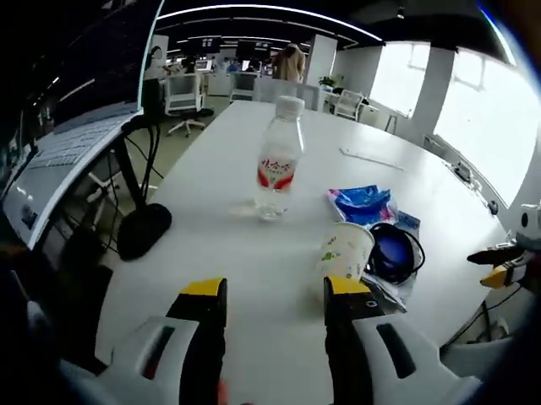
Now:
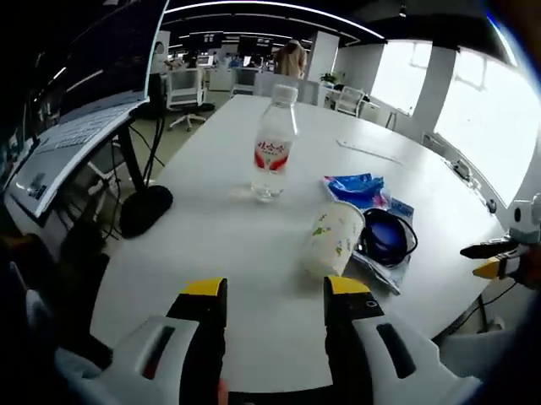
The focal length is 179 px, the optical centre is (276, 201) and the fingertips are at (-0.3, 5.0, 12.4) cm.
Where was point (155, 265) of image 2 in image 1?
[156, 290]
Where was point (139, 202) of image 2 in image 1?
[136, 222]
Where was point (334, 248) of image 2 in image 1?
[344, 274]
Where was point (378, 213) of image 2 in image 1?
[385, 227]
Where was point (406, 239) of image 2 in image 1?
[413, 253]
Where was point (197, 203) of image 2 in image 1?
[197, 222]
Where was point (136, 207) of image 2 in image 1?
[134, 229]
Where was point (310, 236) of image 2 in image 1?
[319, 260]
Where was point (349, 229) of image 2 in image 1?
[359, 254]
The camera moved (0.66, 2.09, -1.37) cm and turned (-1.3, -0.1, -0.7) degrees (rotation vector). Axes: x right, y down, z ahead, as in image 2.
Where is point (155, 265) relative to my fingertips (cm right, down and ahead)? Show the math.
Same point in image 1: (156, 290)
Lens distortion: too large to triangulate
Depth by eye ≈ 17.0 cm
Right of the camera ≈ -14.6 cm
Down from the camera ≈ 7.7 cm
From the fingertips = (right, down, depth) - fingertips = (-14.6, 7.7, 17.0) - (-0.3, 5.0, 12.4) = (-14.3, 2.7, 4.6) cm
Is that point where the fingertips would close? no
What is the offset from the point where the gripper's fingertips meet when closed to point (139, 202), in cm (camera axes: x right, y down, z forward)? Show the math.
Same point in image 1: (136, 222)
Lens distortion: too large to triangulate
Depth by eye ≈ 20.1 cm
Right of the camera ≈ -19.6 cm
Down from the camera ≈ 0.1 cm
From the fingertips = (right, down, depth) - fingertips = (-19.6, 0.1, 20.1) - (-0.3, 5.0, 12.4) = (-19.3, -4.9, 7.7) cm
Is that point where the fingertips would close? no
